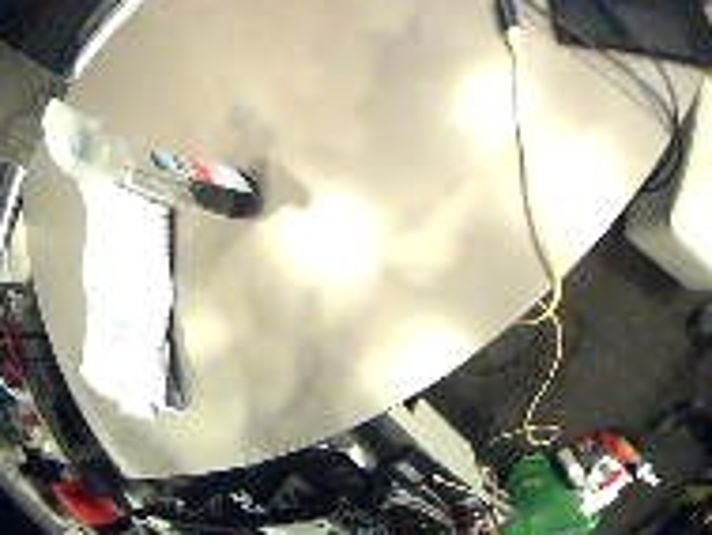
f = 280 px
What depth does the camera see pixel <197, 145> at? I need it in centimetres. 36.3
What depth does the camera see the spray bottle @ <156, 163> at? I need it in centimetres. 20.1
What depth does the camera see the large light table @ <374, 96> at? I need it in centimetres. 29.2
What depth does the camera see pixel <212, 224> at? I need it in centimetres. 36.3
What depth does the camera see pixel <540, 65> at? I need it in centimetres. 23.7
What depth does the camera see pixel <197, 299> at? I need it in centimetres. 38.0
